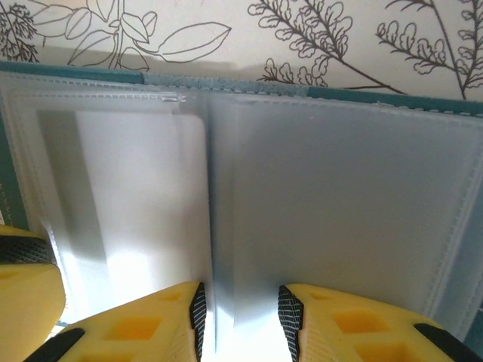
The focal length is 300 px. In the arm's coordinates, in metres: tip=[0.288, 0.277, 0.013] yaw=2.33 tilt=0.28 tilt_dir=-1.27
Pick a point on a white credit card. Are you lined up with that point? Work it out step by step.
White credit card: at (140, 188)
Spot straight below the gripper: (247, 293)
Offset right in the image ≈ -0.029 m
Offset up in the image ≈ 0.036 m
Image right, in the arm's axes = (cos(yaw), sin(yaw)) = (cos(2.33), sin(2.33)) = (-0.688, 0.725)
Image up, in the arm's axes = (-sin(yaw), cos(yaw)) = (-0.725, -0.688)
Move = offset right * image right + offset up * image up = -0.029 * (-0.688, 0.725) + 0.036 * (-0.725, -0.688) = (-0.006, -0.046) m
Target = tip + move = (0.288, 0.277) + (-0.006, -0.046) = (0.282, 0.231) m
Distance to move = sqrt((-0.006)^2 + (-0.046)^2) = 0.046 m
Lined up (within 0.02 m)? 0.046 >= 0.02, so no
